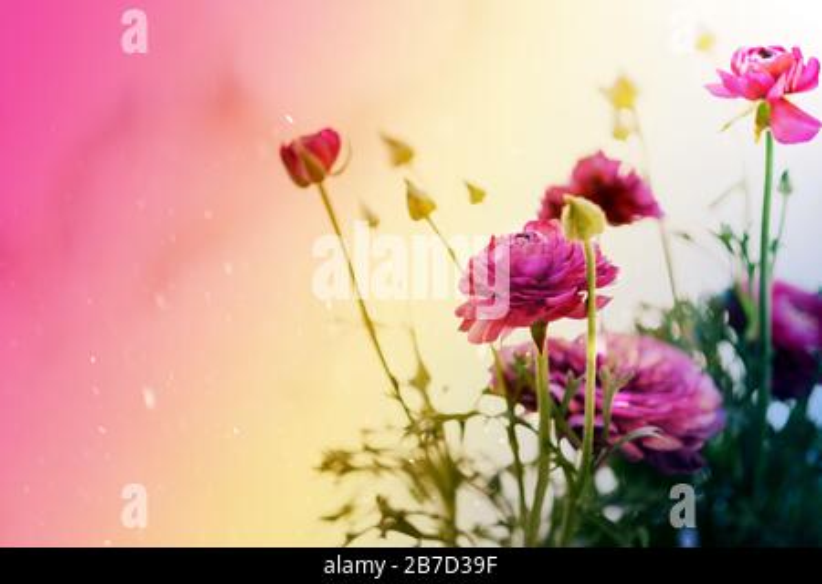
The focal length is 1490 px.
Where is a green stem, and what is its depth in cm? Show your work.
Position in the image: (766, 303)
Endpoints: (758, 471), (769, 132)
Size in the image = √((769 − 758)² + (471 − 132)²) = 339 px
Actual size ≈ 13.0 cm
Distance from the camera = focal length × actual size ÷ size in the image = 1490 × 13.0 ÷ 339 = 57.1 cm
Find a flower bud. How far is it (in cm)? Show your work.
Position in the image: (311, 157)
Endpoints: (289, 174), (338, 134)
Size in the image = √((338 − 289)² + (174 − 134)²) = 63 px
Actual size ≈ 2.5 cm
Distance from the camera = focal length × actual size ÷ size in the image = 1490 × 2.5 ÷ 63 = 59.1 cm
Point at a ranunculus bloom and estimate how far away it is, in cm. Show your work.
Position in the image: (636, 402)
Endpoints: (503, 351), (722, 426)
Size in the image = √((722 − 503)² + (426 − 351)²) = 231 px
Actual size ≈ 8.7 cm
Distance from the camera = focal length × actual size ÷ size in the image = 1490 × 8.7 ÷ 231 = 56.1 cm
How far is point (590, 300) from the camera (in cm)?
56.1
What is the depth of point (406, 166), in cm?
57.9
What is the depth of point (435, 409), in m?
0.57
